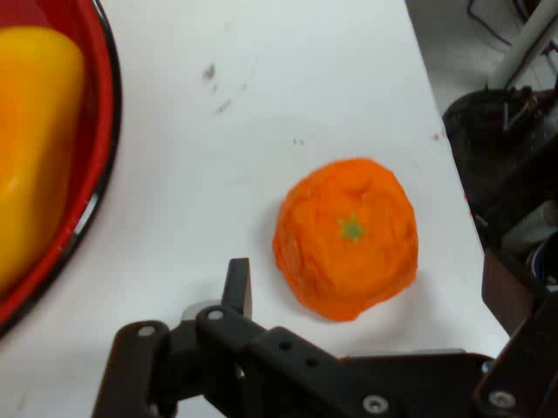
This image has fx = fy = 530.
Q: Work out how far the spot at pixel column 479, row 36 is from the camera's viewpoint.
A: 122.7 cm, roughly.
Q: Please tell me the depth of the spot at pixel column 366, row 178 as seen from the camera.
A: It's about 21.3 cm away.
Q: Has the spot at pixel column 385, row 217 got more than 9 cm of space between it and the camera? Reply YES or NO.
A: YES
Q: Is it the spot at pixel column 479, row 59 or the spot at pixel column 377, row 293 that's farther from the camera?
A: the spot at pixel column 479, row 59
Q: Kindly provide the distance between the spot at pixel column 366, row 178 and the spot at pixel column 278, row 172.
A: Straight line: 6.2 cm.
